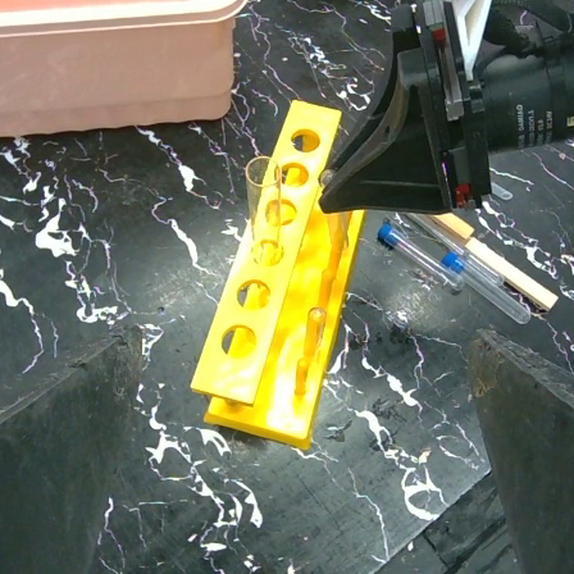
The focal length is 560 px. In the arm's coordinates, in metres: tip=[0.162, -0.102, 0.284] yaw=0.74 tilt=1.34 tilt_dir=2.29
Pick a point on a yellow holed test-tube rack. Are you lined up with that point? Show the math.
Yellow holed test-tube rack: at (263, 365)
Where the gripper would land if lowered straight down: (281, 467)
Error right in the image: about -0.013 m
Error up in the image: about 0.048 m
Image right, in the arm's axes = (cos(yaw), sin(yaw)) = (cos(0.74), sin(0.74)) = (0.738, 0.674)
Image up, in the arm's axes = (-sin(yaw), cos(yaw)) = (-0.674, 0.738)
Move = error right * image right + error up * image up = -0.013 * (0.738, 0.674) + 0.048 * (-0.674, 0.738) = (-0.042, 0.027) m
Target = tip + move = (0.162, -0.102) + (-0.042, 0.027) = (0.120, -0.075) m
Distance to move = sqrt((-0.042)^2 + 0.027^2) = 0.050 m
Lined up (within 0.02 m)? 0.050 >= 0.02, so no
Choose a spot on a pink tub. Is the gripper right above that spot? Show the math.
Pink tub: at (36, 45)
Where the gripper would land if lowered straight down: (281, 467)
Error right in the image: about -0.184 m
Error up in the image: about 0.271 m
Image right, in the arm's axes = (cos(yaw), sin(yaw)) = (cos(0.74), sin(0.74)) = (0.738, 0.674)
Image up, in the arm's axes = (-sin(yaw), cos(yaw)) = (-0.674, 0.738)
Move = error right * image right + error up * image up = -0.184 * (0.738, 0.674) + 0.271 * (-0.674, 0.738) = (-0.318, 0.076) m
Target = tip + move = (0.162, -0.102) + (-0.318, 0.076) = (-0.156, -0.026) m
Distance to move = sqrt((-0.318)^2 + 0.076^2) = 0.327 m
Lined up (within 0.02 m)? 0.327 >= 0.02, so no
